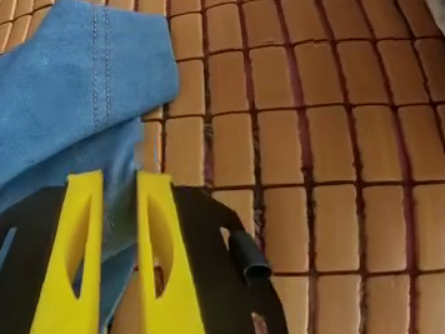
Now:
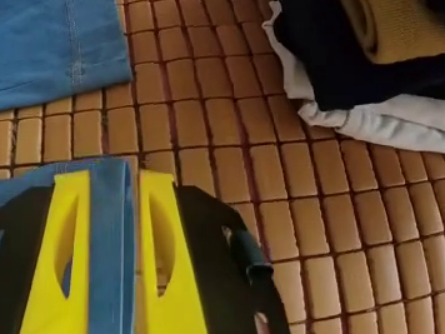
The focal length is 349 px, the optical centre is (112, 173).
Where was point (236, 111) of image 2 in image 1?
[396, 126]
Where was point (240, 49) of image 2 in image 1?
[396, 29]
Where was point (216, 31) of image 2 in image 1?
[361, 0]
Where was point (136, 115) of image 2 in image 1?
[253, 125]
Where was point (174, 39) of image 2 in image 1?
[303, 11]
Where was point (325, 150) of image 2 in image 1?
out of view
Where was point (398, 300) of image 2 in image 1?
out of view
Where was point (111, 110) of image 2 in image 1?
[218, 117]
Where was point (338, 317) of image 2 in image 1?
out of view
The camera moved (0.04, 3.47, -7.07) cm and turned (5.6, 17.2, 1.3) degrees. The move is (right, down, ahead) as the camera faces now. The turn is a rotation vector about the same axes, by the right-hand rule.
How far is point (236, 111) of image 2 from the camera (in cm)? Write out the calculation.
Match in image 1: (396, 126)
Lens distortion: too large to triangulate
Depth ≈ 24.5 cm
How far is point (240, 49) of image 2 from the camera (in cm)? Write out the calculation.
Match in image 1: (396, 29)
Lens distortion: too large to triangulate
Depth ≈ 26.4 cm
